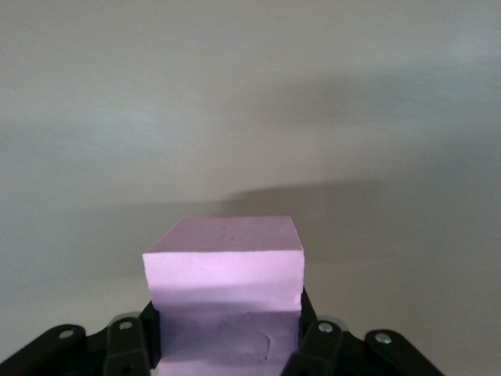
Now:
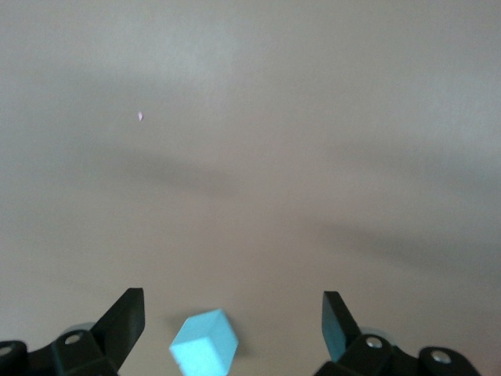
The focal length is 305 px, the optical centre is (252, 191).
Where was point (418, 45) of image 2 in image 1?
[468, 149]
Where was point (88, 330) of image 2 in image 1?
on the gripper
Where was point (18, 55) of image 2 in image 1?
out of view
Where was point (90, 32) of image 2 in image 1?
[10, 260]
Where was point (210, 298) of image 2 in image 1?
out of view
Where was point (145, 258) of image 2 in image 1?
out of view
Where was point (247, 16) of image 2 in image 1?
[223, 180]
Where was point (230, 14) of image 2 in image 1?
[198, 184]
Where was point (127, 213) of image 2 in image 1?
out of view
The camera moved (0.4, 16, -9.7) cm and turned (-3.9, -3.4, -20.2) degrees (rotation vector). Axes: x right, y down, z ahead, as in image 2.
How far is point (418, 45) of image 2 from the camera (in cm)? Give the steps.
Same point in image 1: (468, 149)
Lens distortion: small
Without the rotation = (468, 149) rotated by (3.9, 3.4, 20.2) degrees = (502, 210)
Shift in y = 210 - 45 = 165 px
Pixels from centre = 210 - 191 = 19 px
Depth = (focal length * move down - pixels from centre * move ahead) / shift = (305 * 16 - 19 * (-9.7)) / 165 = (4880 - (-184.3)) / 165 = 5064.3 / 165 = 30.7 cm
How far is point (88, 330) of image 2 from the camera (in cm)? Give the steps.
Same point in image 1: it moves with the camera, so can't triangulate
Estimated depth ≈ 11.4 cm
